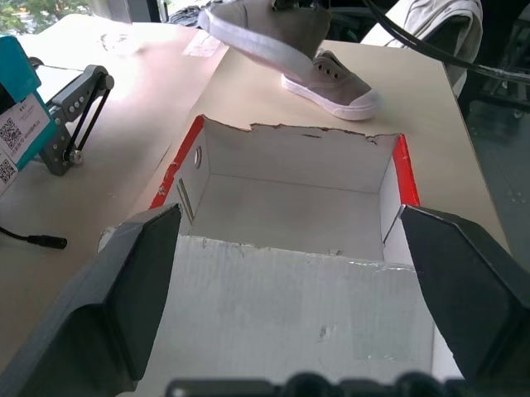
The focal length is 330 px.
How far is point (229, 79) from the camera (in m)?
0.512
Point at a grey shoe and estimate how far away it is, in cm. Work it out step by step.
Position in the image: (332, 86)
Endpoints: (322, 107), (344, 66)
Span in pixels = √((344 - 322)² + (107 - 66)²) = 47 px
Real span ≈ 6.1 cm
Depth = focal length × real span / span in pixels = 330 × 6.1 / 47 = 42.8 cm
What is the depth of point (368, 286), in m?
0.204
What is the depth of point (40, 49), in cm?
57.0
